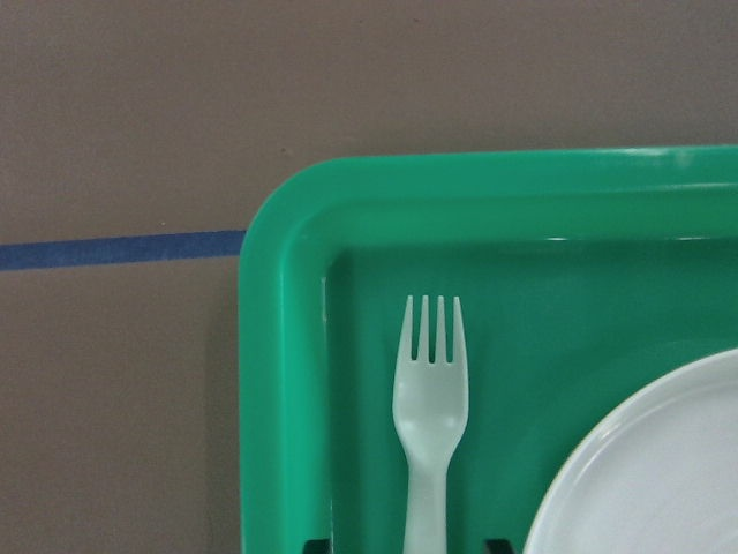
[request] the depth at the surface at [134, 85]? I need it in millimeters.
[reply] It's 209mm away.
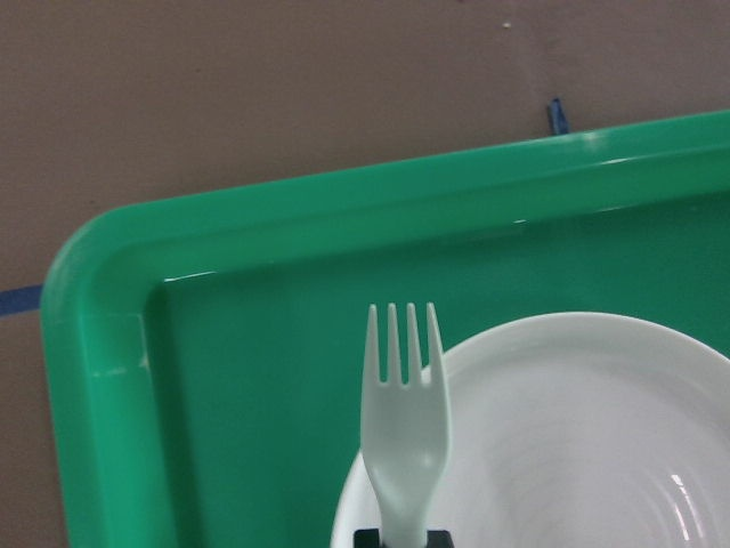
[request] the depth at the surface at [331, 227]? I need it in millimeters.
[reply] It's 199mm away.
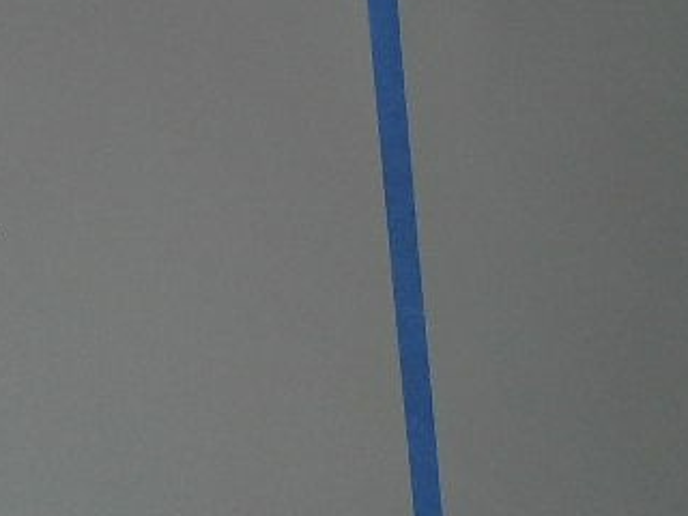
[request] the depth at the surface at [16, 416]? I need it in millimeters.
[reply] It's 334mm away.
